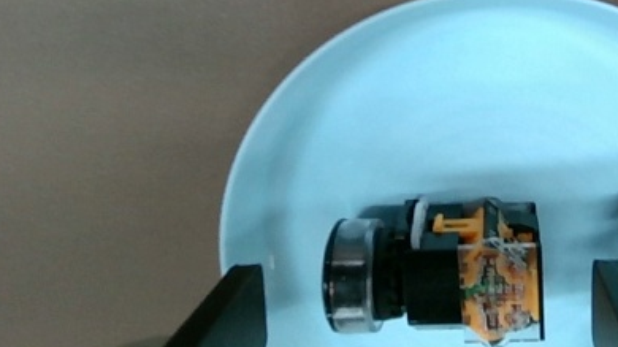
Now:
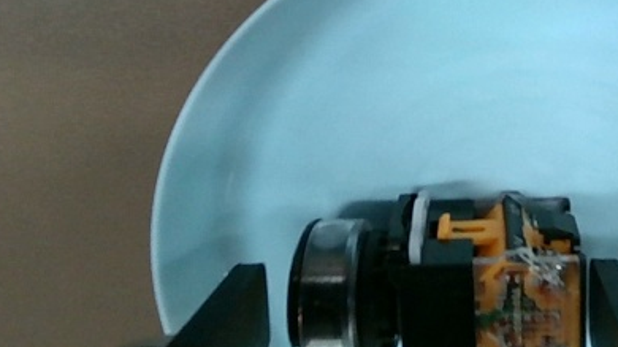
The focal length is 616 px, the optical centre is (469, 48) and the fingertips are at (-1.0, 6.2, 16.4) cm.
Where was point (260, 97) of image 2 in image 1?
[301, 125]
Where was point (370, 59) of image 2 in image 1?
[384, 95]
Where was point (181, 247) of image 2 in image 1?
[241, 235]
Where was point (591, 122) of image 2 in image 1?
[553, 144]
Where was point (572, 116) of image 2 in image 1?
[537, 139]
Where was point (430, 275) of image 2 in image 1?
[426, 258]
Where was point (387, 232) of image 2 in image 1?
[395, 227]
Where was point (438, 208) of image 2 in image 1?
[434, 209]
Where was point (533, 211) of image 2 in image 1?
[506, 212]
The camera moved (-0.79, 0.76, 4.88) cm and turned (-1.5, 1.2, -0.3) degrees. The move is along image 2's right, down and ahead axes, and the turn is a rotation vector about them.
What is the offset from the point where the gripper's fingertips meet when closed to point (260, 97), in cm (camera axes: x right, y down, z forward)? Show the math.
In image 1: (301, 125)
Lens distortion: small
Corrected for the turn = (301, 125) rotated by (1.5, -1.2, 0.3) degrees = (287, 108)
Parallax in x = 287 − 260 = 27 px
Pixels from centre = 287 − 469 = -182 px
Depth = (focal length × move right − pixels from centre × move ahead) / parallax = (616 × (-0.79) − (-182) × 4.88) / 27 = (-486.64 − (-888.16)) / 27 = 401.52 / 27 = 14.9 cm
Right of the camera = (x − centre x) × depth / focal length = (260 − 469) × 14.9 / 616 = -5.1 cm
Down from the camera = (y − centre y) × depth / focal length = (97 − 48) × 14.9 / 616 = 1.2 cm
From the fingertips = (right, down, depth) − fingertips = (-5.1, 1.2, 14.9) − (-1.0, 6.2, 16.4) = (-4.1, -5.0, -1.5) cm
If I closed now, would that point be between the fingertips? no
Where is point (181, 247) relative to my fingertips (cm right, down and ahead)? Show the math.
In image 1: (241, 235)
Lens distortion: small
Corrected for the turn = (241, 235) rotated by (1.5, -1.2, 0.3) degrees = (227, 218)
Parallax in x = 227 − 181 = 46 px
Pixels from centre = 227 − 469 = -242 px
Depth = (focal length × move right − pixels from centre × move ahead) / parallax = (616 × (-0.79) − (-242) × 4.88) / 46 = (-486.64 − (-1180.96)) / 46 = 694.32 / 46 = 15.1 cm
Right of the camera = (x − centre x) × depth / focal length = (181 − 469) × 15.1 / 616 = -7.1 cm
Down from the camera = (y − centre y) × depth / focal length = (247 − 48) × 15.1 / 616 = 4.9 cm
From the fingertips = (right, down, depth) − fingertips = (-7.1, 4.9, 15.1) − (-1.0, 6.2, 16.4) = (-6.1, -1.3, -1.3) cm
If I closed now, would that point be between the fingertips? no
